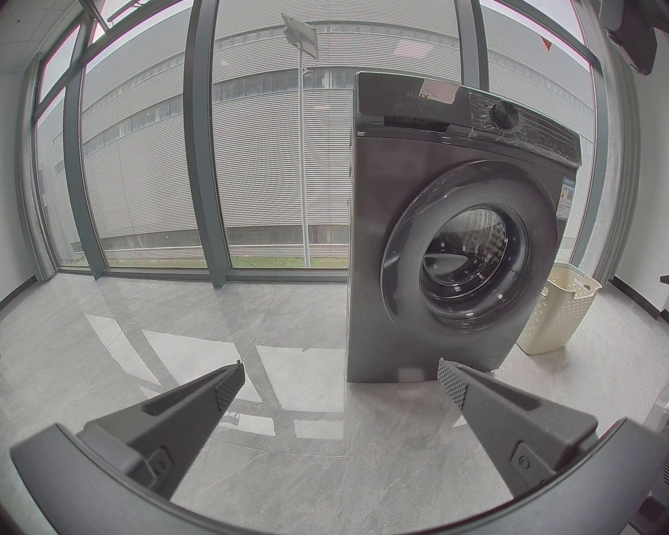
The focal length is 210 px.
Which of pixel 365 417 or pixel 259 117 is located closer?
pixel 365 417

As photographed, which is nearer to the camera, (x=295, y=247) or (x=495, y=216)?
(x=495, y=216)

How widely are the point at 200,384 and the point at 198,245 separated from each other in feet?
4.825

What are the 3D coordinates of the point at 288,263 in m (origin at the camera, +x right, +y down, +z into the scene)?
(-0.297, -0.026, 1.308)

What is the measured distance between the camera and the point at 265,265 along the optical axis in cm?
131.6

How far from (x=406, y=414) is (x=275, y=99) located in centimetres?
147.1

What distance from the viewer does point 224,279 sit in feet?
4.058

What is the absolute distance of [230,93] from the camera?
83.1 centimetres

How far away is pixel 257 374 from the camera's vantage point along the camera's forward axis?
678 millimetres

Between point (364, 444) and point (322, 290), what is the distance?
32.33 inches

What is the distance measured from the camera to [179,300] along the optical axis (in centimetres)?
105.9

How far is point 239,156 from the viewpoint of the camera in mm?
1001

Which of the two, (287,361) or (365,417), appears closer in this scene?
(365,417)

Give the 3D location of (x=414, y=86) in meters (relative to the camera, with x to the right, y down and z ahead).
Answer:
(0.137, -0.312, 0.266)

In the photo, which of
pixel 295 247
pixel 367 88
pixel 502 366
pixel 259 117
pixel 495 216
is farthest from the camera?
pixel 295 247

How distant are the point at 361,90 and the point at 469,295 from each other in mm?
578

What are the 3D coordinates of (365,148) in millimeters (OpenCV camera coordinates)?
(54, -209, 327)

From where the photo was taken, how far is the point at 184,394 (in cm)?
6.0

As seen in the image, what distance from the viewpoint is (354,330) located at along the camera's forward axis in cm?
52.2

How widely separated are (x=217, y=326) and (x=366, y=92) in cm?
104.5

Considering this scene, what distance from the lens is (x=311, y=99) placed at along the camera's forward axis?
86.6cm

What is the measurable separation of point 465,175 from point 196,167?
3.804 feet

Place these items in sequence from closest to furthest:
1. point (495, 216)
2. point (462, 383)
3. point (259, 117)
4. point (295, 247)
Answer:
point (462, 383) < point (495, 216) < point (259, 117) < point (295, 247)
